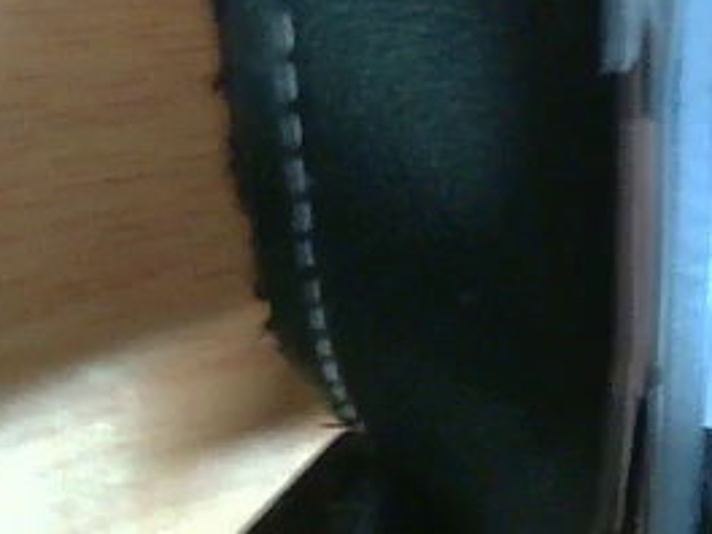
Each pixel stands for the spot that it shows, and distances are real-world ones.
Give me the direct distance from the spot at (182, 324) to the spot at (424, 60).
1.5 in
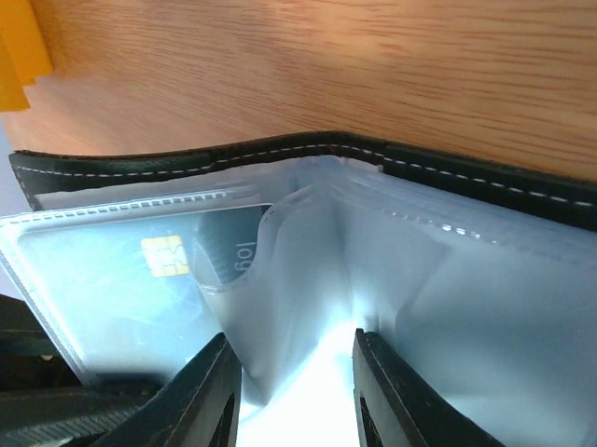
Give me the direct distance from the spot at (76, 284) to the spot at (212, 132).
2.4 in
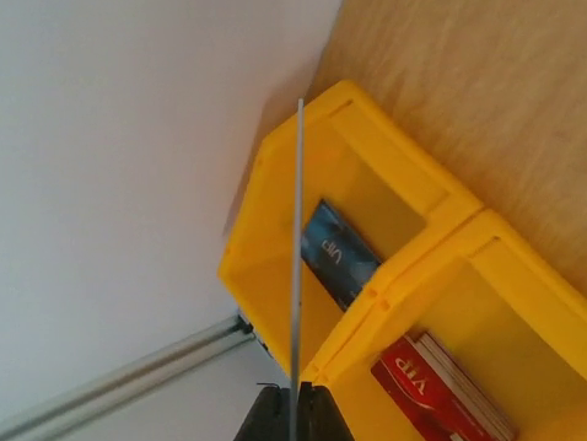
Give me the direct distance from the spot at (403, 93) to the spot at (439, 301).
5.5 in
